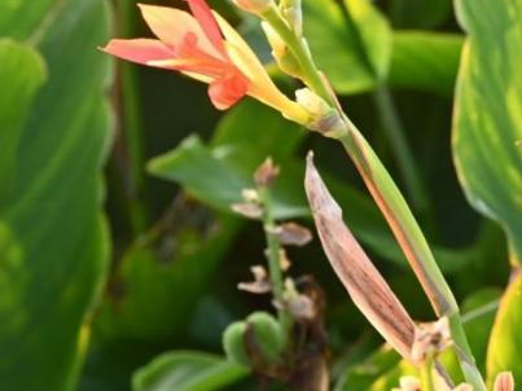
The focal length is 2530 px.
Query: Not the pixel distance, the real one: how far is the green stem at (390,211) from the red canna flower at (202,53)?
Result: 6.2 cm
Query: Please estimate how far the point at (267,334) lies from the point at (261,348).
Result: 0.9 cm
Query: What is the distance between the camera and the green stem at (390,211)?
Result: 63.2 cm
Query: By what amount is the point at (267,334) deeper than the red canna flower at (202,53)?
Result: 22.2 cm
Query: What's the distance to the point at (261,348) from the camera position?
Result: 84.7 cm
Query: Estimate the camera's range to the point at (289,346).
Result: 84.5 cm
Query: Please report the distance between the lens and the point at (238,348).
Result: 86.5 cm
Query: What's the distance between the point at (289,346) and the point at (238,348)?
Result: 2.7 cm
